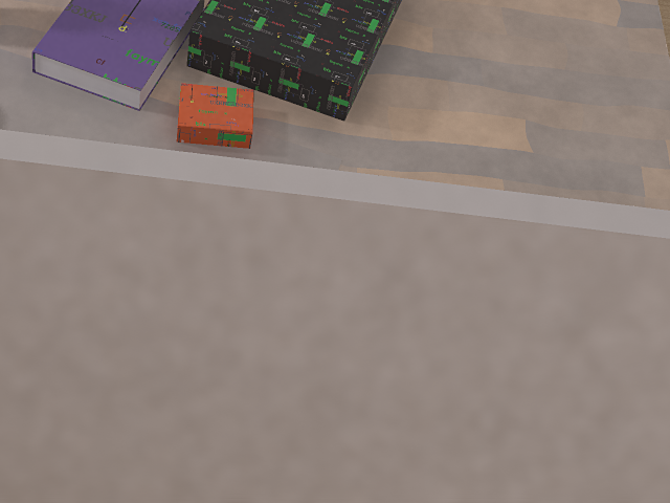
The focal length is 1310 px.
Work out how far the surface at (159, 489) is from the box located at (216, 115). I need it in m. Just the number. 0.617
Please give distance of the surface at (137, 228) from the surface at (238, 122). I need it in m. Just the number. 0.763
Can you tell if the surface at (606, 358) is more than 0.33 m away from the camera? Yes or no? yes
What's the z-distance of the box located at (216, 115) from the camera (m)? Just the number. 1.453
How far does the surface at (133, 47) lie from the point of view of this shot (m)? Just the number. 1.493
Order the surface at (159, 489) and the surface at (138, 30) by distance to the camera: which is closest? surface at (159, 489)
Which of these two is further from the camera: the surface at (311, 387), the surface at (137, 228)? surface at (311, 387)
